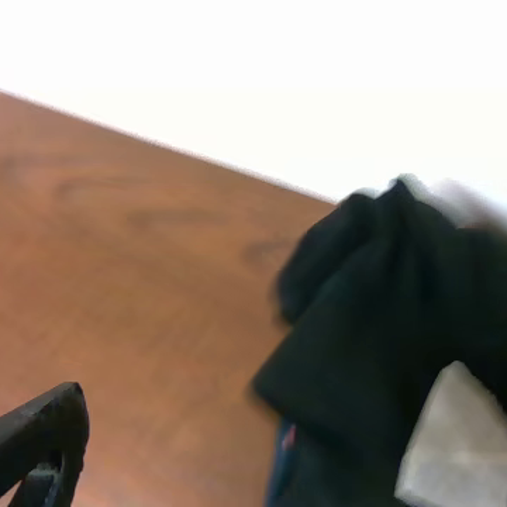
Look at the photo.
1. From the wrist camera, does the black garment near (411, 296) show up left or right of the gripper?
right
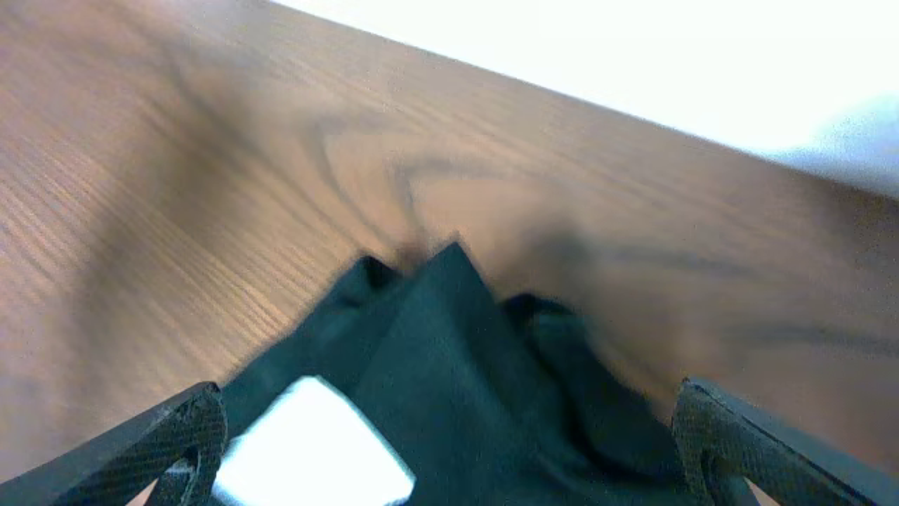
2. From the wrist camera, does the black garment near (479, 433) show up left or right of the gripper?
right
